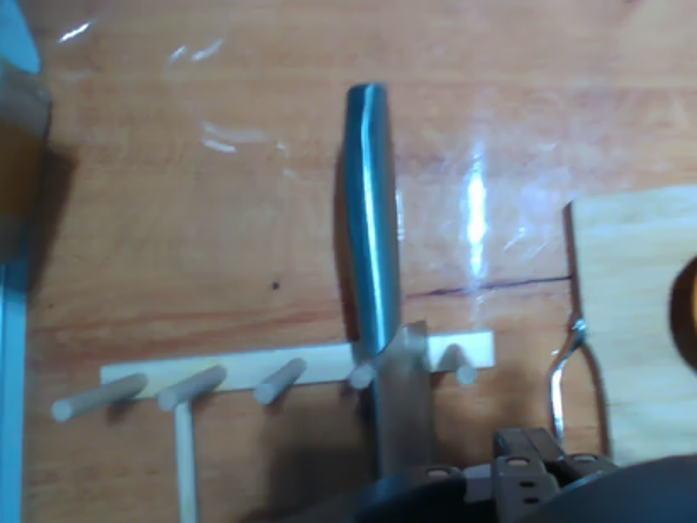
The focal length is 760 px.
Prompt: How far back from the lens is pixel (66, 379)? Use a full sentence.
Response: Seen from the camera, pixel (66, 379) lies at a depth of 46.8 cm.

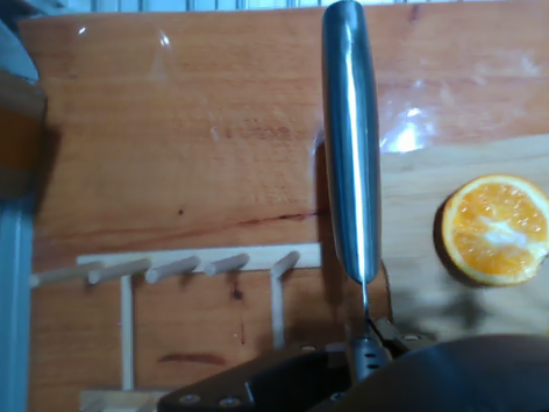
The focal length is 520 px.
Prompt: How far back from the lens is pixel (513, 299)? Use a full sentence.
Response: Seen from the camera, pixel (513, 299) lies at a depth of 40.2 cm.

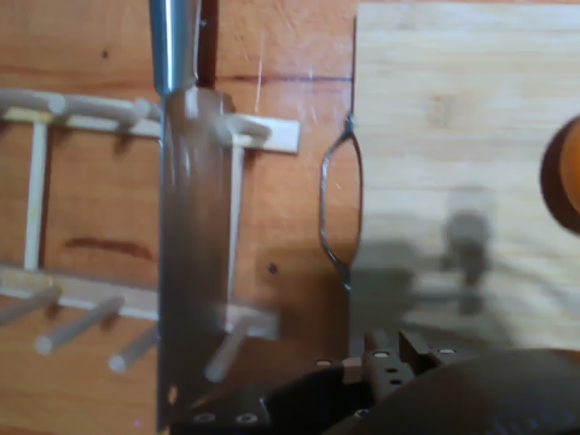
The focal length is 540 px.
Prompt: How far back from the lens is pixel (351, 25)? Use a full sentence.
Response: Seen from the camera, pixel (351, 25) lies at a depth of 35.5 cm.

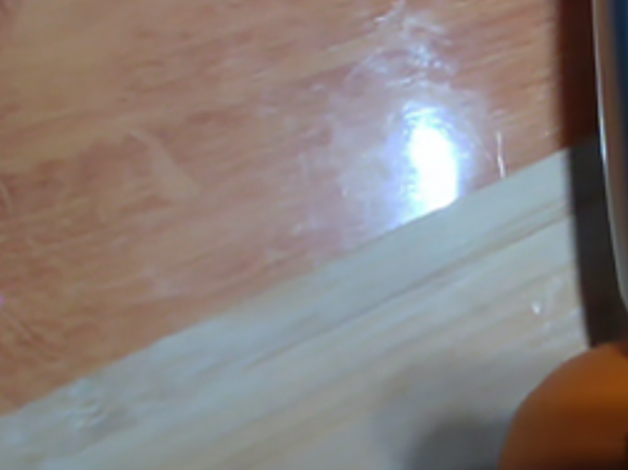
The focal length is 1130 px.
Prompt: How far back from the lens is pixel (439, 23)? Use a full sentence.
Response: Seen from the camera, pixel (439, 23) lies at a depth of 31.8 cm.

